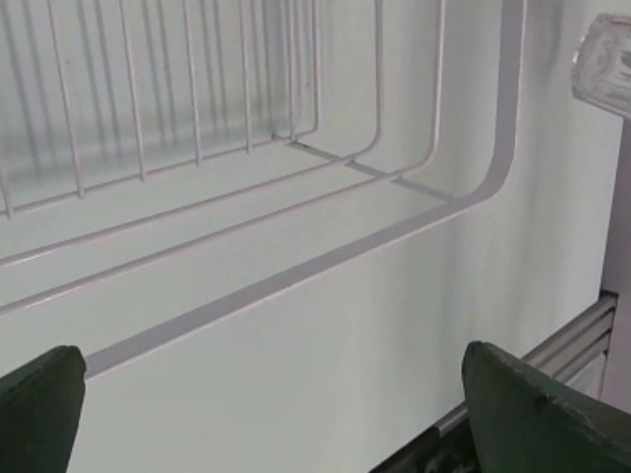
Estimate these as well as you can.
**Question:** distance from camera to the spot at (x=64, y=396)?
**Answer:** Looks like 13.2 centimetres.

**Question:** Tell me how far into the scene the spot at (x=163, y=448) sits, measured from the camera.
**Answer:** Looks like 33.2 centimetres.

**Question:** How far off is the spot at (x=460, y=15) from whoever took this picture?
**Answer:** The camera is 45.1 centimetres from the spot at (x=460, y=15).

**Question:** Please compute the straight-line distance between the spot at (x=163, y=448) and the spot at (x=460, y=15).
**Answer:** ~33.3 centimetres

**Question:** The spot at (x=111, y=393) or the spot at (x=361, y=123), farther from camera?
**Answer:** The spot at (x=361, y=123) is the more distant one.

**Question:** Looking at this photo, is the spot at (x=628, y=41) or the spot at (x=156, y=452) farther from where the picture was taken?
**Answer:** It would be the spot at (x=628, y=41).

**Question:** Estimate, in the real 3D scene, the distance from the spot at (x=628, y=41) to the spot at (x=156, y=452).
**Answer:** Just about 41.6 centimetres.

